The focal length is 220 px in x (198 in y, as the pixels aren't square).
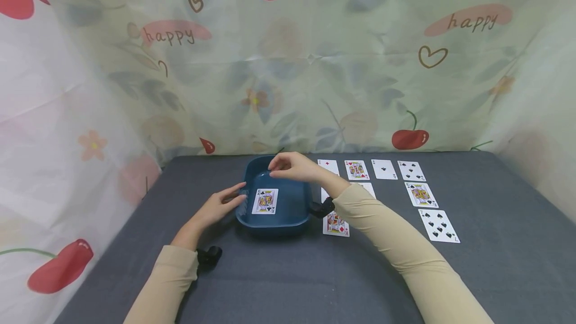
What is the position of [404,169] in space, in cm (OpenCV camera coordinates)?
(33.3, 2.4, 63.6)

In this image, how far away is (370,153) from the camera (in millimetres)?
708

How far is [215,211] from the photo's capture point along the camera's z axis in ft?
1.458

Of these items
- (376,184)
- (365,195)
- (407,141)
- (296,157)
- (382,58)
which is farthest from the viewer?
(407,141)

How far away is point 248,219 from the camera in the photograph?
0.513m

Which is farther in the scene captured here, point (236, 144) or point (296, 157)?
point (236, 144)

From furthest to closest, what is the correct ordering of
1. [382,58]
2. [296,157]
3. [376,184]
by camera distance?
[376,184] > [382,58] > [296,157]

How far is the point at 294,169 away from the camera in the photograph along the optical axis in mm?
427

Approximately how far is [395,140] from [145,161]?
0.714 m

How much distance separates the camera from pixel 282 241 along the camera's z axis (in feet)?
1.582

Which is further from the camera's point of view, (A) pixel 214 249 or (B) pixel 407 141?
(B) pixel 407 141

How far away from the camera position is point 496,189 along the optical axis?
0.562 metres

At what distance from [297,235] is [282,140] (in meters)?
0.310

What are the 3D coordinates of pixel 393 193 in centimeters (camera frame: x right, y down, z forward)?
(26.9, 8.9, 56.8)

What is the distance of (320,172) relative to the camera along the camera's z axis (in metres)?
0.406

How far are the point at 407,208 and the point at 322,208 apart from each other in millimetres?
251

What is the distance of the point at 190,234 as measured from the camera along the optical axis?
1.307 ft

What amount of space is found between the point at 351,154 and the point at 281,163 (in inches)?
12.21

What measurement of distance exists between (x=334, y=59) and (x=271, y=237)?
465 mm

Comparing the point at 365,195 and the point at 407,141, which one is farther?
the point at 407,141

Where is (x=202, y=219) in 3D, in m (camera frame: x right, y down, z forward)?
(-0.160, 0.120, 0.425)

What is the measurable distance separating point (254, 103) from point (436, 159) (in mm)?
566

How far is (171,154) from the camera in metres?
0.736
